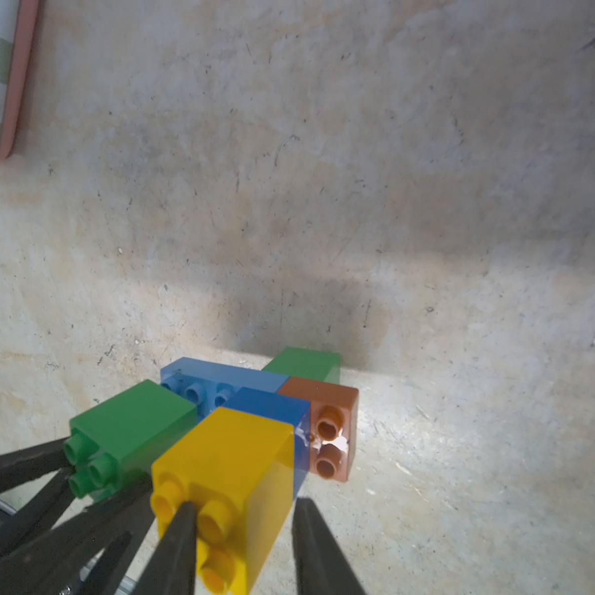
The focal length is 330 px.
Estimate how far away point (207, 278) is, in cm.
21.4
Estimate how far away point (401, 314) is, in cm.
16.7
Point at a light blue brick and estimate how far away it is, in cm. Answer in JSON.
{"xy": [202, 381], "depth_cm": 14.2}
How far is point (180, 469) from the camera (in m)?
0.090
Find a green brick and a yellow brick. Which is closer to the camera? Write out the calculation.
Green brick: at (129, 428), depth ~ 11.7 cm
Yellow brick: at (228, 465), depth ~ 9.2 cm
Depths: 9.2 < 11.7
Closer to the camera: yellow brick
